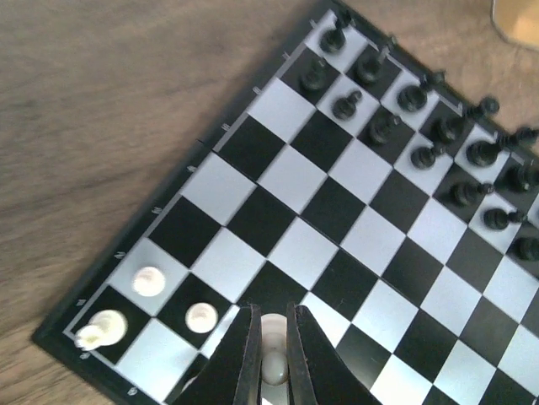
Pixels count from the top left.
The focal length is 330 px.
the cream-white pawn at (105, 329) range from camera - 0.17 metres
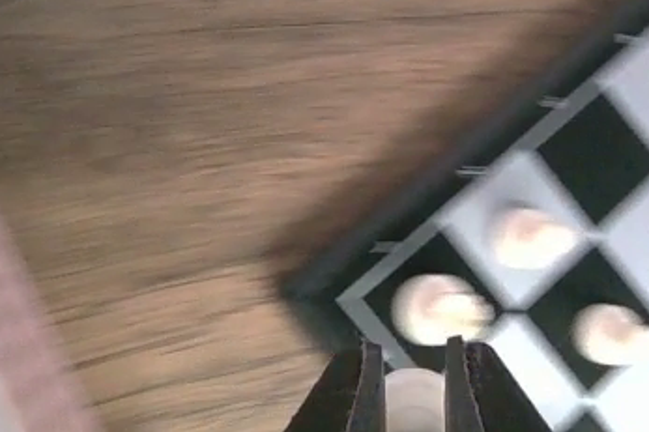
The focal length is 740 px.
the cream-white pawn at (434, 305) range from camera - 0.17 metres
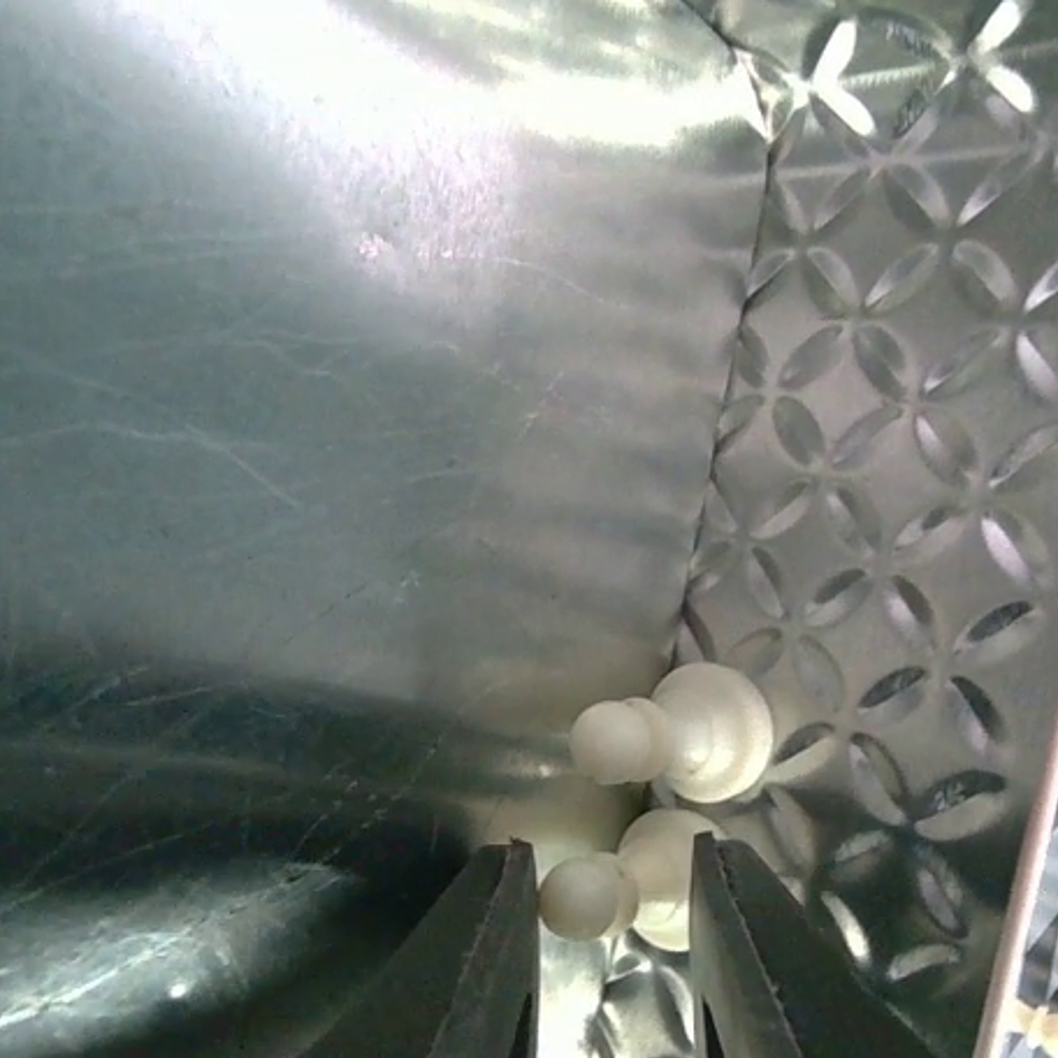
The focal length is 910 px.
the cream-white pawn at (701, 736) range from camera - 0.10 metres
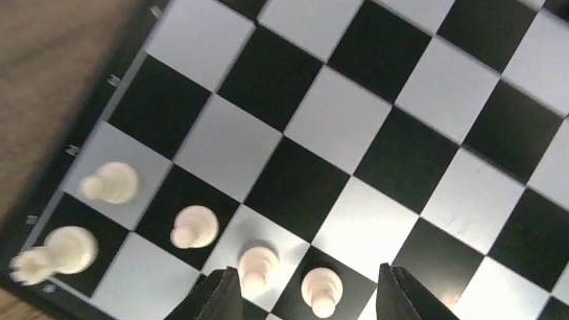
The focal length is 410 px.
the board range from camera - 0.16 metres
